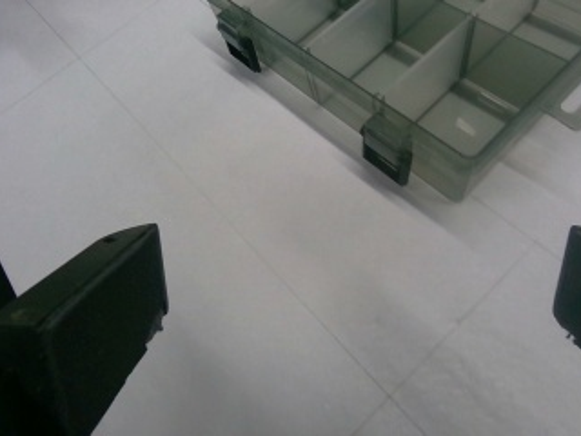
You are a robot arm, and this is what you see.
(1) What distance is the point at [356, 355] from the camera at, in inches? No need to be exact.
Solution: 7 in.
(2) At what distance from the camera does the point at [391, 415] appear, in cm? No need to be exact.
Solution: 15 cm.
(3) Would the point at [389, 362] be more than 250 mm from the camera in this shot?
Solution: No.
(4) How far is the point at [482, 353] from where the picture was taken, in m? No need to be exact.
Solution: 0.15 m.
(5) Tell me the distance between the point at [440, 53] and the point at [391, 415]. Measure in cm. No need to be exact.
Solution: 16 cm.
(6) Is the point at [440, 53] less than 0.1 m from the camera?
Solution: No.
